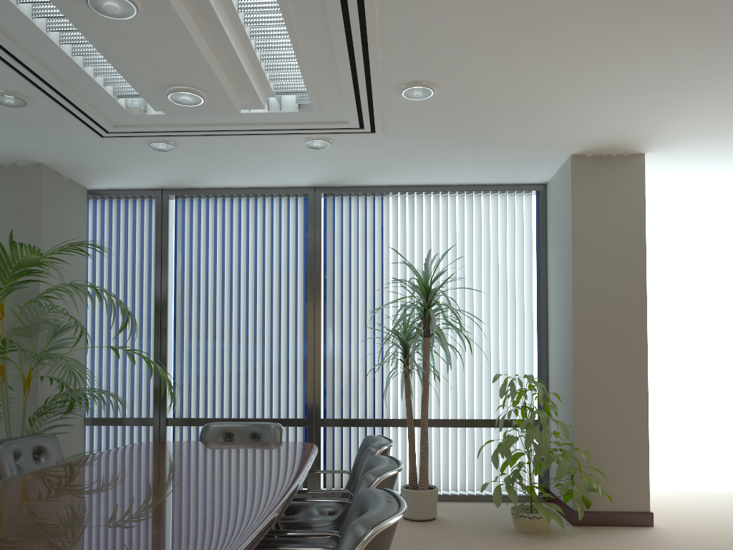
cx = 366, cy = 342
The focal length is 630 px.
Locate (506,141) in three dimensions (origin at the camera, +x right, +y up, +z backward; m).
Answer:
(1.09, 1.56, -4.91)

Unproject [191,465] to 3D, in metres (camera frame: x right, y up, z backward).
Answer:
(-0.97, -0.69, -3.50)

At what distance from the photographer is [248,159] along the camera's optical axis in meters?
5.34

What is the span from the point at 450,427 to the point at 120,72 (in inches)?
164

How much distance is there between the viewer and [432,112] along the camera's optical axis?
4.34 m

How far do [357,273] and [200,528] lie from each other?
14.2 feet

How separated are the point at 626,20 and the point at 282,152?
2.81 m

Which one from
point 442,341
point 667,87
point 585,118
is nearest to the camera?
point 667,87

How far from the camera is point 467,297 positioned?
20.3 feet

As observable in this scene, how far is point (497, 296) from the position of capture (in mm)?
6151

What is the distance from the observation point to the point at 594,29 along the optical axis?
3263mm

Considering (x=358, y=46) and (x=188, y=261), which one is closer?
(x=358, y=46)

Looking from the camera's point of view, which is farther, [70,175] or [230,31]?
[70,175]

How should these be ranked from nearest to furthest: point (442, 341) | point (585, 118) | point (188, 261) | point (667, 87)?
point (667, 87)
point (585, 118)
point (442, 341)
point (188, 261)

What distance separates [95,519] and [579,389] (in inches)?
156

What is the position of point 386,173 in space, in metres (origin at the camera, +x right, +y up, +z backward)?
(0.19, 1.53, -5.74)

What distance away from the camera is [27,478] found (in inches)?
123

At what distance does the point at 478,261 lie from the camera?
20.3 ft

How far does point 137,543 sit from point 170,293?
4.61 meters

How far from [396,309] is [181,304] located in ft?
7.11

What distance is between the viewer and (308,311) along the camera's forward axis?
20.1 ft

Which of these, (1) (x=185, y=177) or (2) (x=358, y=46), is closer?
(2) (x=358, y=46)

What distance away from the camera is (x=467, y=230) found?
6.21 m
